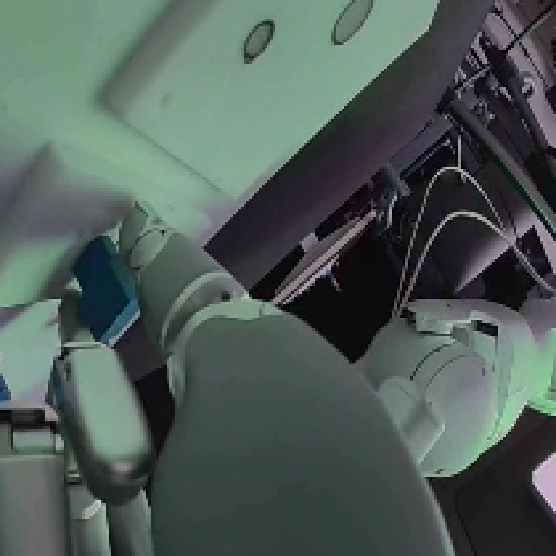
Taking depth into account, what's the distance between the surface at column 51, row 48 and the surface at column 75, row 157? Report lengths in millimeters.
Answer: 31
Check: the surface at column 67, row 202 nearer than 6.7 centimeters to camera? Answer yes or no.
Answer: No
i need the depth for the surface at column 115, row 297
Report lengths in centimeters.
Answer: 11.2
